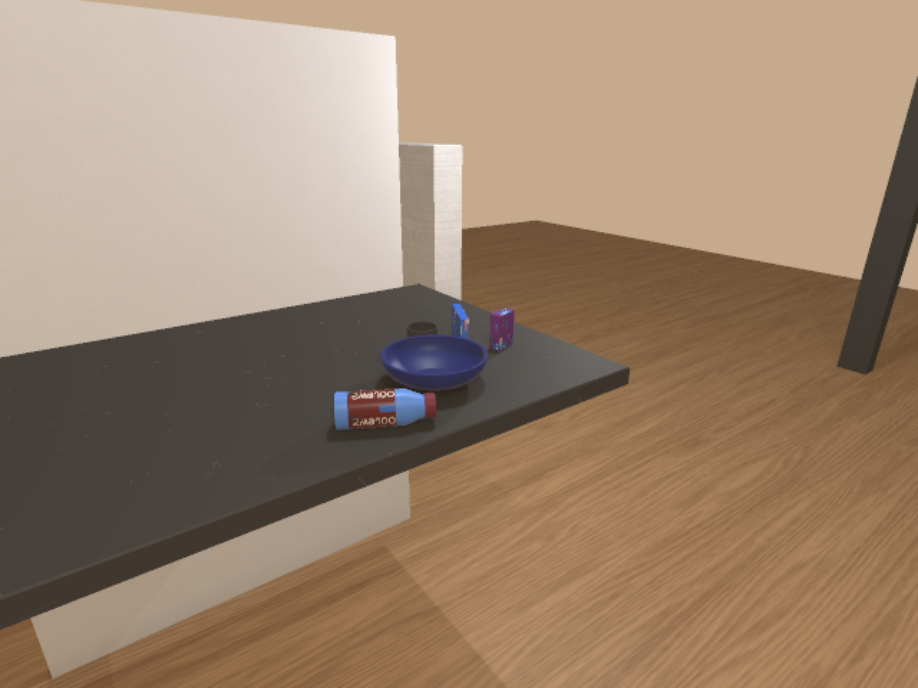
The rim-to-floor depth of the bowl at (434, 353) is 1.5 inches.
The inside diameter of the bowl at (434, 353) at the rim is 5.5 inches.
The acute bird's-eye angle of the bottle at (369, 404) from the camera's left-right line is 8 deg.
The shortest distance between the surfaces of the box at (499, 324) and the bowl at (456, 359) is 3.0 inches.
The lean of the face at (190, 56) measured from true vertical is 0 deg.
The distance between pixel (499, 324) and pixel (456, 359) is 4.0 inches.
